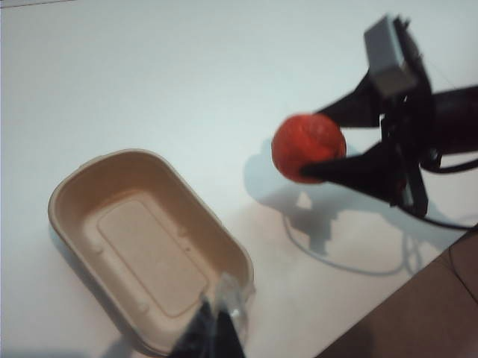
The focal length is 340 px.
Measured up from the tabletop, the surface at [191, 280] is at 0 millimetres.
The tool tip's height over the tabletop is 238 millimetres.
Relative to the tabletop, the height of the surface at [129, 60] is 0 millimetres.
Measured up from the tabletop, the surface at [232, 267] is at 29 millimetres.
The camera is 338 millimetres above the tabletop.
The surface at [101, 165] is 45 millimetres above the tabletop.
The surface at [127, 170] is 29 millimetres above the tabletop.
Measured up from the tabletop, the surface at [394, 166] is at 149 millimetres.
